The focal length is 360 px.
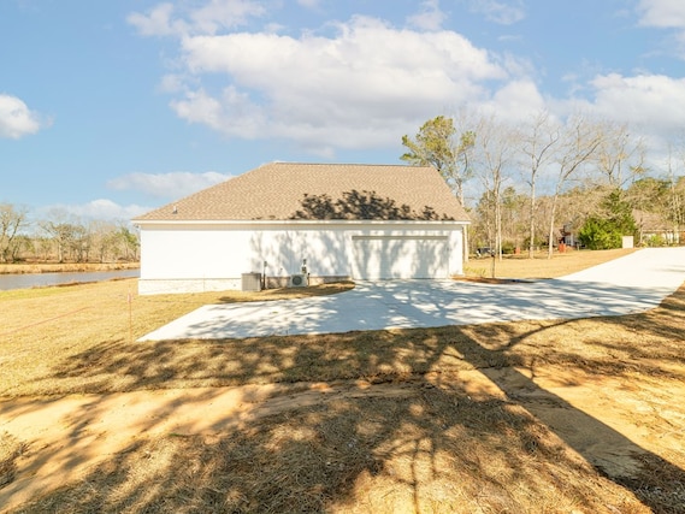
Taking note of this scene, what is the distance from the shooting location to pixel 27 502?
229 cm

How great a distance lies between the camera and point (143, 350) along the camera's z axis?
565 cm

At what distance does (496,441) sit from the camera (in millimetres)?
2954

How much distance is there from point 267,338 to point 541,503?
476 cm

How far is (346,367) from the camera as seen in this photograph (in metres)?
4.80

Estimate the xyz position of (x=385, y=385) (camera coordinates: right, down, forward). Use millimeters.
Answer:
(504, 1521, 4249)

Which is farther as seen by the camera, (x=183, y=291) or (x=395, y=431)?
(x=183, y=291)

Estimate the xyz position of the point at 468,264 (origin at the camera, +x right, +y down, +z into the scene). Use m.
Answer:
(9.44, 0.53, 27.30)

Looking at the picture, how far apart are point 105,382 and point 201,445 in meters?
2.39

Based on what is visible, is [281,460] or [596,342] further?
[596,342]

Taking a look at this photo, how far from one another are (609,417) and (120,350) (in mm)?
6501

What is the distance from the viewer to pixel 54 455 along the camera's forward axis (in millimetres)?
2863

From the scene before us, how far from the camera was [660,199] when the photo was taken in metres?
43.4

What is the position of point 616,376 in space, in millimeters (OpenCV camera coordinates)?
(3355, 1460, 4535)

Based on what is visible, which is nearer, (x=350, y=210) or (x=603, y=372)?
(x=603, y=372)

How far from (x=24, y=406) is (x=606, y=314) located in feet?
32.4

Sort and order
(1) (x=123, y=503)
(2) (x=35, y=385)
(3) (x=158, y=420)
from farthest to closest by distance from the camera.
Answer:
(2) (x=35, y=385), (3) (x=158, y=420), (1) (x=123, y=503)

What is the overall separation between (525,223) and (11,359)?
56.5 metres

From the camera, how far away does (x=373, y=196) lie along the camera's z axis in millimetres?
17048

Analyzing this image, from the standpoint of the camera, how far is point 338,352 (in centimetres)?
546

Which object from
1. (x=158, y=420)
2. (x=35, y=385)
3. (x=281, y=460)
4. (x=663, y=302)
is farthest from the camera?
(x=663, y=302)

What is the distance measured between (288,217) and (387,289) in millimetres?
5297

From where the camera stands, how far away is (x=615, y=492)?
2.36 m
